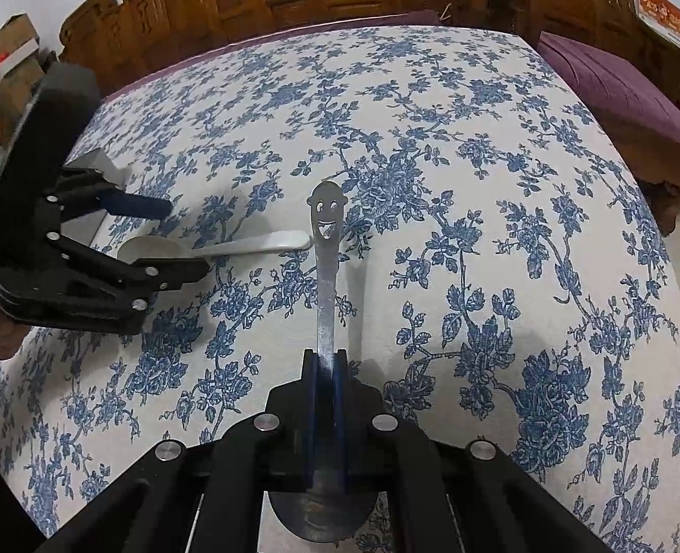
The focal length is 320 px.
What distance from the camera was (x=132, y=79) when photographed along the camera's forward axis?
1123 mm

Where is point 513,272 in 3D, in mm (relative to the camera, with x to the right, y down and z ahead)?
(102, -3, 166)

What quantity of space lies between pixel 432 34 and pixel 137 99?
612 mm

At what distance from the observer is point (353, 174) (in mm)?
229

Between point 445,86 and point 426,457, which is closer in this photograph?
point 426,457

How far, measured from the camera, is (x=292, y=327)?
173 millimetres

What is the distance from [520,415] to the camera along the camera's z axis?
0.13m

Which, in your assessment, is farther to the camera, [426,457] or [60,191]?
[60,191]

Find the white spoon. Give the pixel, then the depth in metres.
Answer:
(250, 244), 0.208 metres

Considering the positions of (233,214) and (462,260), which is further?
(233,214)

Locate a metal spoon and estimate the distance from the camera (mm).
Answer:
(324, 265), 147 mm

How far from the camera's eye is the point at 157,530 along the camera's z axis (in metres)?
0.04

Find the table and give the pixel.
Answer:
(480, 106)

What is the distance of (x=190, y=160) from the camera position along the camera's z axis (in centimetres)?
28.9

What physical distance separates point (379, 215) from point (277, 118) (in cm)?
18.3

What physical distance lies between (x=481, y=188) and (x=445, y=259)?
2.72 inches

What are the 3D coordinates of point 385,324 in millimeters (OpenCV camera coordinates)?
(24, 25, 165)

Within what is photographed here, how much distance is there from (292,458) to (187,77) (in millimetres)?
675

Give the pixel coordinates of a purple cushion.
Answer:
[623, 86]

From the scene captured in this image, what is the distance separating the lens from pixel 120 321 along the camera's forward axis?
0.13 metres

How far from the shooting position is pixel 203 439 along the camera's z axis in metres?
0.15
